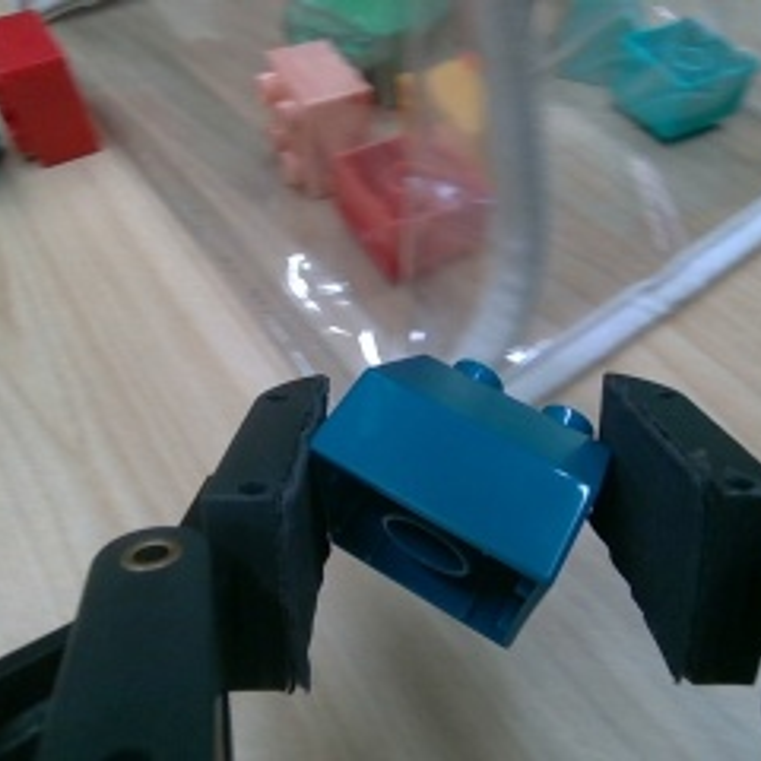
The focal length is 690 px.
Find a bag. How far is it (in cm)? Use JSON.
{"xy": [626, 191], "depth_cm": 21.5}
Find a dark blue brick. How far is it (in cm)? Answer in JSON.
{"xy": [458, 489], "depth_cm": 8.0}
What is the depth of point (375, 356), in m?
0.174
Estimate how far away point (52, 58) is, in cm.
19.2
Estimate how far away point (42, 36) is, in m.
0.198
